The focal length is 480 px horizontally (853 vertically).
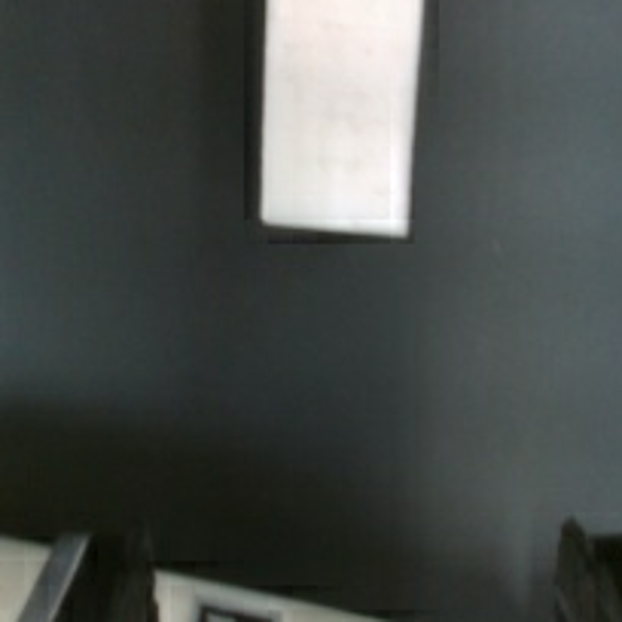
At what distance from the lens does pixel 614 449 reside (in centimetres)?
14.1

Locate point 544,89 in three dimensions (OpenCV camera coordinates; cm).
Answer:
(6.3, -3.3, 12.9)

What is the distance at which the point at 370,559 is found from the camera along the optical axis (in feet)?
0.463

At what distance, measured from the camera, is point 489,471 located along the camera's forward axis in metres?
0.139

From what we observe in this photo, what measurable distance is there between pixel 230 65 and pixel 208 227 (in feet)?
0.080

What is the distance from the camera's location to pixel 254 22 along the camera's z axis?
0.124 meters

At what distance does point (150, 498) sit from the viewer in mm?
136

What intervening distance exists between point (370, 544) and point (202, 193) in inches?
2.89

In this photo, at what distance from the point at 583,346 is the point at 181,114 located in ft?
0.386

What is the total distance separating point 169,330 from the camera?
0.433 feet

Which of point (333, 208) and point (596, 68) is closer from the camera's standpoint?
point (333, 208)

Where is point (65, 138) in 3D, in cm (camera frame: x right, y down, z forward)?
(-6.3, -2.5, 12.5)

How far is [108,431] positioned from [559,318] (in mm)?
128

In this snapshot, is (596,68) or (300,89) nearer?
(300,89)

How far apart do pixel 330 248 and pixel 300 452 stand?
0.034 m

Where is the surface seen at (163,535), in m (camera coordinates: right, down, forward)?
(-0.042, 0.036, 0.137)

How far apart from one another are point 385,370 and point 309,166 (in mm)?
50

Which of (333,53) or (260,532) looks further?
(260,532)

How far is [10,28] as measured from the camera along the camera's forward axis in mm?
121

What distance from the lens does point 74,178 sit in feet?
0.415

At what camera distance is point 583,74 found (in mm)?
129
